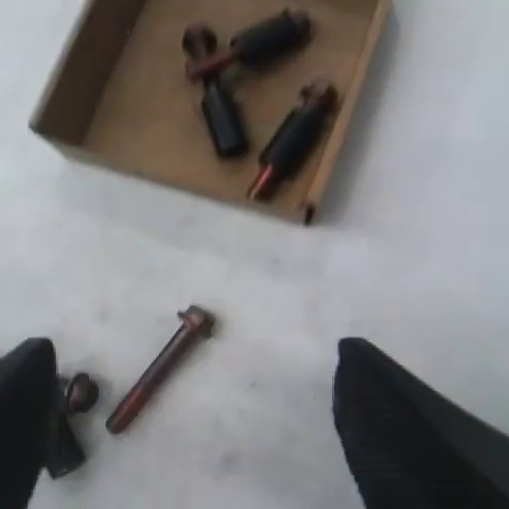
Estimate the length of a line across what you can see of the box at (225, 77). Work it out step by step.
True size: about 15.4 cm
Endpoints: (71, 34), (351, 113)
Size in the image = sqrt((351 - 71)^2 + (113 - 34)^2) = 291 px
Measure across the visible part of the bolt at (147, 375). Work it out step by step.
True size: about 7.0 cm
Endpoints: (107, 420), (206, 311)
Size in the image = sqrt((206 - 107)^2 + (420 - 311)^2) = 147 px
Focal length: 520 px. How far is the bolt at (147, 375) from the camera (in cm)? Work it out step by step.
Depth = focal length * true size / size in the image = 520 * 7.0 / 147 = 24.8 cm
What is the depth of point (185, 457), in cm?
24.3
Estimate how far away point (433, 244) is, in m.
0.251
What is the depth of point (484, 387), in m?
0.227
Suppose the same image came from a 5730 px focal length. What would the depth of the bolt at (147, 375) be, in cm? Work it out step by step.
Depth = focal length * true size / size in the image = 5730 * 7.0 / 147 = 272.9 cm
